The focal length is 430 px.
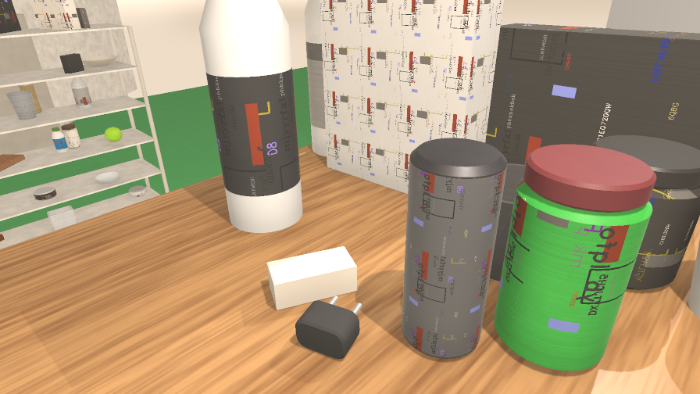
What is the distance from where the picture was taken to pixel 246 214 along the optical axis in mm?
415

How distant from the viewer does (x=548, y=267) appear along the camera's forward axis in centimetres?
23.7

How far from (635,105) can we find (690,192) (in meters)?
0.140

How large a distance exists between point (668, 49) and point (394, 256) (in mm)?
298

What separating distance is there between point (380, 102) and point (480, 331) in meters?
0.275

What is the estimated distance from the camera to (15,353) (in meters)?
0.289

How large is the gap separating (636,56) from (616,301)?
26.3 centimetres

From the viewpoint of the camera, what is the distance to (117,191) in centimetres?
246.9

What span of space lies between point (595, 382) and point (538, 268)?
0.085 metres

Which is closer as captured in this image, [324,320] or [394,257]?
[324,320]

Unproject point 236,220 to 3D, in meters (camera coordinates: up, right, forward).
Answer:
(-0.024, -0.113, 0.427)

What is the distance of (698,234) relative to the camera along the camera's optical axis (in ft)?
1.336

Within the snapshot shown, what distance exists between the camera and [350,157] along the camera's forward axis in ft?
1.748

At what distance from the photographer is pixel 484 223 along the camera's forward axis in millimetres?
232

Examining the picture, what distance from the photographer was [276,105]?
1.235 feet

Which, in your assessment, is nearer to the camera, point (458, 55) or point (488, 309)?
point (488, 309)

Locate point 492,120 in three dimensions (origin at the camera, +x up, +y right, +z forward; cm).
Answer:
(9.2, 17.1, 51.8)

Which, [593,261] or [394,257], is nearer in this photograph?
[593,261]

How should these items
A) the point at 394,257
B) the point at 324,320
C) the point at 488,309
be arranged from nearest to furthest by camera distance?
the point at 324,320 → the point at 488,309 → the point at 394,257

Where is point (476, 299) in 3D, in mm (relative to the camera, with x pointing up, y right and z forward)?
(-61, 76, 258)

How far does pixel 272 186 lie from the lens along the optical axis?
404 millimetres

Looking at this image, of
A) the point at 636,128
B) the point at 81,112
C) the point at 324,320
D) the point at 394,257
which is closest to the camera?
the point at 324,320

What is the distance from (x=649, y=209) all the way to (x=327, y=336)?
195mm
